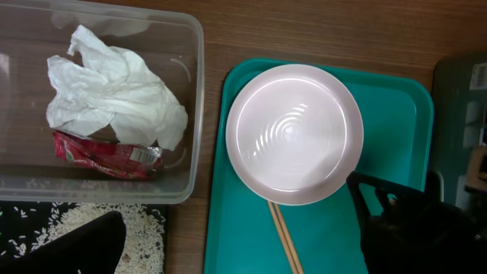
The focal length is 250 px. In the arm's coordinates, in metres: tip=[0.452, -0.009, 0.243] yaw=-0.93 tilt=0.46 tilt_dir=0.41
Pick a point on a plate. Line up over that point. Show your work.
Plate: pixel (294, 132)
Spot straight below the gripper: (222, 161)
Offset right in the picture ≈ 0.099 m
Offset up in the picture ≈ 0.039 m
Picture right, in the arm's axes = (cos(yaw), sin(yaw)) = (cos(-0.93), sin(-0.93)) = (0.598, -0.802)
Picture up, in the arm's axes = (-sin(yaw), cos(yaw)) = (0.802, 0.598)
Move = offset right × picture right + offset up × picture up = 0.099 × (0.598, -0.802) + 0.039 × (0.802, 0.598) = (0.090, -0.056) m
Target = tip + move = (0.452, -0.009) + (0.090, -0.056) = (0.542, -0.065) m
Length of the move = √(0.090² + (-0.056)²) = 0.106 m
Already lined up (within 0.02 m)? 0.106 ≥ 0.02, so no
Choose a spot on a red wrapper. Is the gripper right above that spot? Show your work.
Red wrapper: pixel (124, 160)
Spot straight below the gripper: (222, 161)
Offset right in the picture ≈ -0.124 m
Offset up in the picture ≈ 0.001 m
Picture right, in the arm's axes = (cos(yaw), sin(yaw)) = (cos(-0.93), sin(-0.93)) = (0.598, -0.802)
Picture up, in the arm's axes = (-sin(yaw), cos(yaw)) = (0.802, 0.598)
Move = offset right × picture right + offset up × picture up = -0.124 × (0.598, -0.802) + 0.001 × (0.802, 0.598) = (-0.073, 0.100) m
Target = tip + move = (0.452, -0.009) + (-0.073, 0.100) = (0.379, 0.091) m
Length of the move = √((-0.073)² + 0.100²) = 0.124 m
Lined up (within 0.02 m)? 0.124 ≥ 0.02, so no
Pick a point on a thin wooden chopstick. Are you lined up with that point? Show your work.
Thin wooden chopstick: pixel (281, 227)
Spot straight below the gripper: (222, 161)
Offset right in the picture ≈ 0.084 m
Offset up in the picture ≈ -0.095 m
Picture right, in the arm's axes = (cos(yaw), sin(yaw)) = (cos(-0.93), sin(-0.93)) = (0.598, -0.802)
Picture up, in the arm's axes = (-sin(yaw), cos(yaw)) = (0.802, 0.598)
Move = offset right × picture right + offset up × picture up = 0.084 × (0.598, -0.802) + (-0.095) × (0.802, 0.598) = (-0.026, -0.124) m
Target = tip + move = (0.452, -0.009) + (-0.026, -0.124) = (0.426, -0.133) m
Length of the move = √((-0.026)² + (-0.124)²) = 0.127 m
Lined up (within 0.02 m)? 0.127 ≥ 0.02, so no
